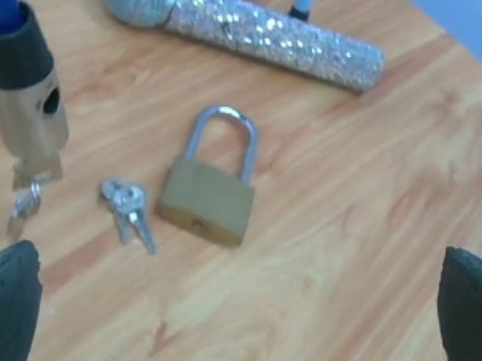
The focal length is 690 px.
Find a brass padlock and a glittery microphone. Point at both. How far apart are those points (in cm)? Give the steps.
Brass padlock: at (206, 199), depth ≈ 42.7 cm
Glittery microphone: at (159, 0), depth ≈ 49.9 cm
Gap across the image ≈ 14.7 cm
Depth gap = 49.9 - 42.7 = 7.2 cm
Straight-line distance = √(gap across the image² + depth gap²) = √(14.7² + 7.2²) = 16.4 cm
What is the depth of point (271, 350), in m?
0.398
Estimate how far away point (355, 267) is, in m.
0.467
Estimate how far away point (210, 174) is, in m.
0.442
